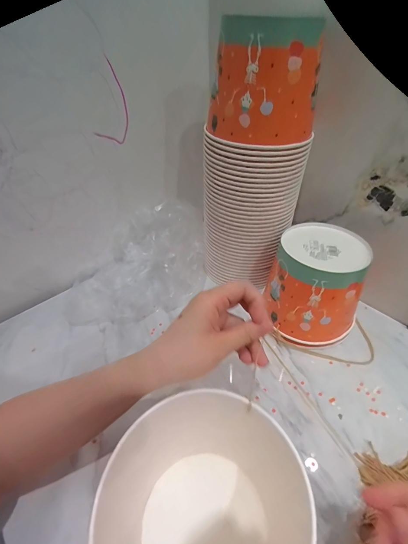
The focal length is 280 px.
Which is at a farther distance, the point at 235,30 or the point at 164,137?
the point at 164,137

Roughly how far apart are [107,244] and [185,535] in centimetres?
47.3

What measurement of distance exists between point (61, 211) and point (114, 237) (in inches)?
4.50

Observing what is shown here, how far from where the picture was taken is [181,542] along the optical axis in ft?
0.967

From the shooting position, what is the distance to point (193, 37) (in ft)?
1.602

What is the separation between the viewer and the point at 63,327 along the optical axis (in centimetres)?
49.5

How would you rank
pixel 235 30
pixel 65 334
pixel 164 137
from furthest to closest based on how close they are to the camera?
pixel 164 137 → pixel 65 334 → pixel 235 30

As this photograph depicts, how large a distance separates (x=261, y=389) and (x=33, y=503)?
1.006 ft

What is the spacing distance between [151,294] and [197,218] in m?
0.165

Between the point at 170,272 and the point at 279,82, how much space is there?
12.57 inches

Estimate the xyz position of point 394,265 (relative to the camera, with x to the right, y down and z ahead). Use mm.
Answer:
(313, -11, 467)

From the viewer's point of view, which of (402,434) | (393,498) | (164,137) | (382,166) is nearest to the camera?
(393,498)

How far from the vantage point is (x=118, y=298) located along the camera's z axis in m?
0.520

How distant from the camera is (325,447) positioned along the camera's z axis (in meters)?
0.361

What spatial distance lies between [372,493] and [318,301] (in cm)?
24.0

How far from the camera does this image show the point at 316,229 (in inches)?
18.14

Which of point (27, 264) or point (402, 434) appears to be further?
point (27, 264)

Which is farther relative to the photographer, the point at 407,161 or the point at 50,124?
the point at 50,124

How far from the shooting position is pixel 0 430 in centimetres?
27.4

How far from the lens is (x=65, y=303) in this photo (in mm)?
527

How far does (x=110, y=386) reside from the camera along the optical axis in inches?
10.34

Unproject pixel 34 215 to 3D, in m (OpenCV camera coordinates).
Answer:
(-0.284, -0.094, 0.472)

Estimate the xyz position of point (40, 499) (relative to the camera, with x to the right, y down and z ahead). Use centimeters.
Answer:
(-18.7, 26.1, 32.6)
